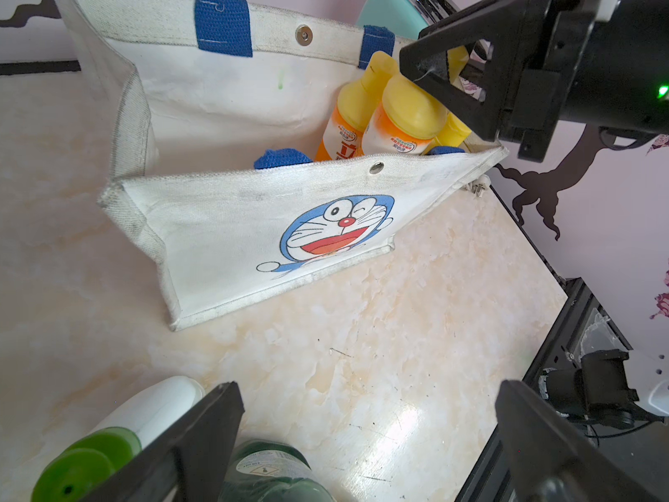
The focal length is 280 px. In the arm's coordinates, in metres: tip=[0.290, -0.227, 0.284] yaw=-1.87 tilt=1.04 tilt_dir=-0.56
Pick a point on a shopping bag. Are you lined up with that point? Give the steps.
Shopping bag: pixel (223, 226)
Going straight down, the gripper lands at: (266, 407)
Gap right in the image ≈ -0.067 m
Gap up in the image ≈ 0.094 m
Image right, in the arm's axes = (cos(yaw), sin(yaw)) = (cos(-1.87), sin(-1.87)) = (-0.295, -0.956)
Image up, in the arm's axes = (-sin(yaw), cos(yaw)) = (0.956, -0.295)
Move = gap right · image right + gap up · image up = -0.067 · (-0.295, -0.956) + 0.094 · (0.956, -0.295) = (0.110, 0.036) m
Target = tip + move = (0.290, -0.227) + (0.110, 0.036) = (0.400, -0.191) m
Length of the move = √(0.110² + 0.036²) = 0.116 m
Lined up (within 0.02 m)? 0.116 ≥ 0.02, so no
